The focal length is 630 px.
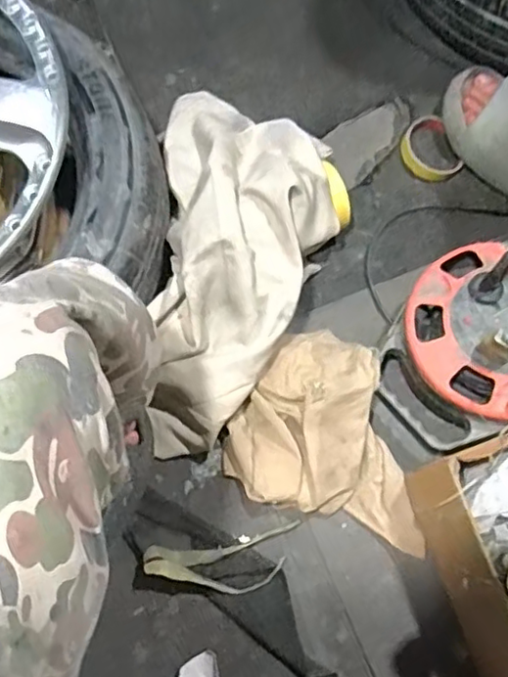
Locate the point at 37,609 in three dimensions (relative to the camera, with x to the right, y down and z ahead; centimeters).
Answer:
(-10.1, 12.7, 28.1)

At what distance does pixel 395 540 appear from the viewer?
2.280 ft

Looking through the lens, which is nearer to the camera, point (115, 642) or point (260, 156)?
point (115, 642)

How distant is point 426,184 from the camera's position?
84.1 centimetres

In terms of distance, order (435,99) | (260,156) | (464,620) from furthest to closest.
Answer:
(435,99) > (260,156) > (464,620)

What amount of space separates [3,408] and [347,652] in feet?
1.818

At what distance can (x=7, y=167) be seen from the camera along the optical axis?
64.0cm

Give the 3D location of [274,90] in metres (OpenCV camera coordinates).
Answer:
(0.028, -0.345, 0.905)

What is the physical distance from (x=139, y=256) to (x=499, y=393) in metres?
0.403

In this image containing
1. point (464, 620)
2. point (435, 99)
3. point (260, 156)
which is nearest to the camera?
point (464, 620)

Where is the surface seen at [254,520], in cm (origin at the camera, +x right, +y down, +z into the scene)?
(0.1, 20.6, 69.3)

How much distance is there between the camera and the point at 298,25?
36.73 inches

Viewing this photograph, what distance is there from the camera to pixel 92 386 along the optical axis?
0.304m

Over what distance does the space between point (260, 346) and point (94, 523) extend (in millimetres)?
371

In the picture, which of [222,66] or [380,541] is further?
[222,66]

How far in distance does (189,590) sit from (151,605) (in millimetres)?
47

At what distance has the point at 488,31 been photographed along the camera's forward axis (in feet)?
2.754

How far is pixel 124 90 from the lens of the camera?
706mm

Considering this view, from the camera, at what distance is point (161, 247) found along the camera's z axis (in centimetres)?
71.8

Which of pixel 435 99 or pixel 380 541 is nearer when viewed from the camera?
pixel 380 541

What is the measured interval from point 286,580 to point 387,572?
0.115 m

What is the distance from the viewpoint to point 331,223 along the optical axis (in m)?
0.730
